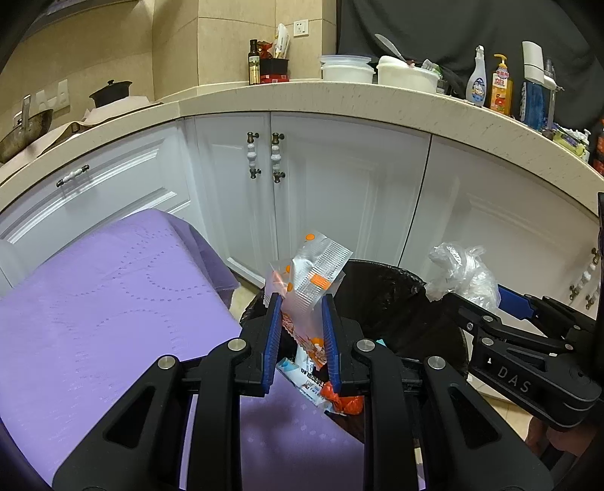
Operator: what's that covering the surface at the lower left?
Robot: it's a purple cloth or cover draped over the surface.
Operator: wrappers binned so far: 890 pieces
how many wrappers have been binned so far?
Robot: 890 pieces
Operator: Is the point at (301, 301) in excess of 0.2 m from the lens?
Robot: no
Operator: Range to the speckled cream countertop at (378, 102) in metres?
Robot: 0.299
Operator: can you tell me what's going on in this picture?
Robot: a black gripper with blue-lined fingers is holding a crumpled plastic wrapper over a bin with a black liner, in a kitchen with white cabinets and a curved countertop.
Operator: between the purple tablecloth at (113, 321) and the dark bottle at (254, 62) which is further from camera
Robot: dark bottle
